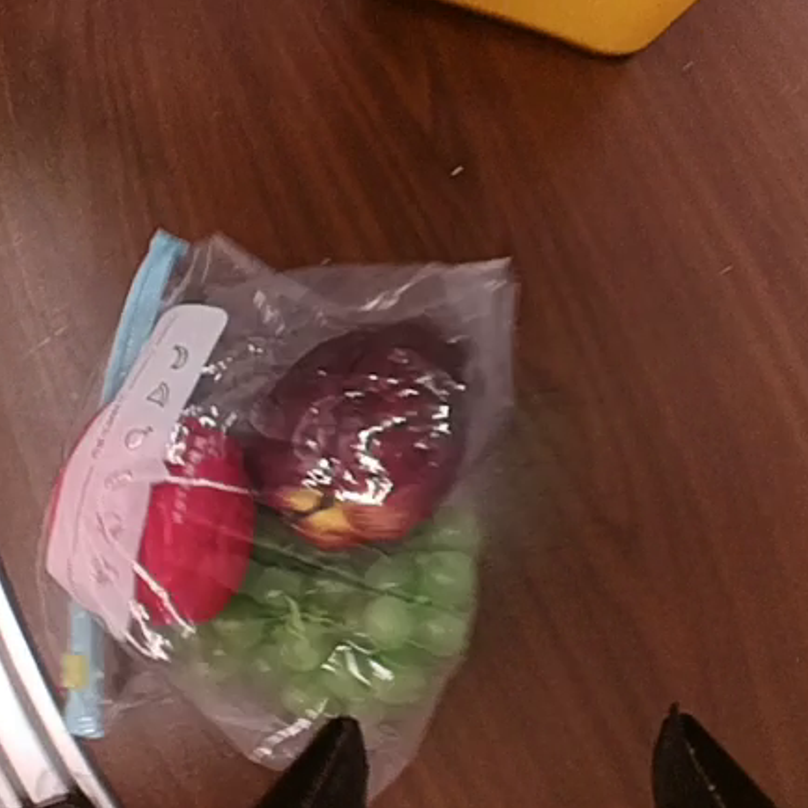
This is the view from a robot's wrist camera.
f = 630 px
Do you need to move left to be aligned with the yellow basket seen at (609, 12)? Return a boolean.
false
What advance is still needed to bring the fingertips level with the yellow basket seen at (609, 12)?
11.4 inches along the approach axis.
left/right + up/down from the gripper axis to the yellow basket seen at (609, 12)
Shift 2.2 inches right and 6.6 inches up.
